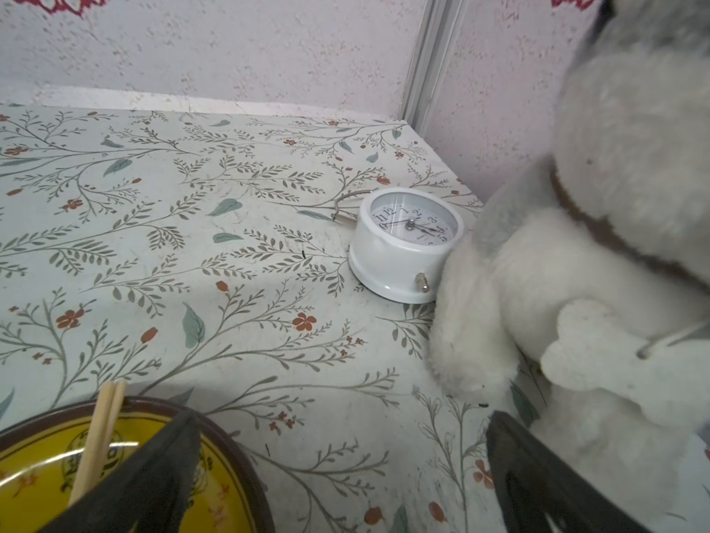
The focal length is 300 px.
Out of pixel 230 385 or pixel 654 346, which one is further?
pixel 230 385

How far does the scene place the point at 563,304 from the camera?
12.9cm

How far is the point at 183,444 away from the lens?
0.086 meters

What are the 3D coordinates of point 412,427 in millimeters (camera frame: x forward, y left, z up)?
(176, -33, -87)

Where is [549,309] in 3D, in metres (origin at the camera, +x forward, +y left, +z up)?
(0.132, -0.083, -0.017)

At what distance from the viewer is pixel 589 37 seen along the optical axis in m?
0.101

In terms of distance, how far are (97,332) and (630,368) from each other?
26.5cm

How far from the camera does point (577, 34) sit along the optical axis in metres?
0.275

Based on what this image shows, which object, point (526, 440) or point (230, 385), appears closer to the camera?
point (526, 440)

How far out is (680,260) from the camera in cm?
9.2

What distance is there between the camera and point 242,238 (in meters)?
0.251

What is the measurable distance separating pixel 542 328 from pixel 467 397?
0.221ft

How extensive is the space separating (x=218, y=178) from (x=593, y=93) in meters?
0.304

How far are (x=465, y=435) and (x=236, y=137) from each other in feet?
1.242

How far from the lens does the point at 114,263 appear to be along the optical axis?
20.8cm

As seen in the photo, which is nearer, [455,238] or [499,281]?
[499,281]

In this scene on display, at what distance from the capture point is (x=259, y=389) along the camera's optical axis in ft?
0.557

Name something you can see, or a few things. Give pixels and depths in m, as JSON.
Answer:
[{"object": "yellow plate", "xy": [13, 471], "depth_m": 0.117}]
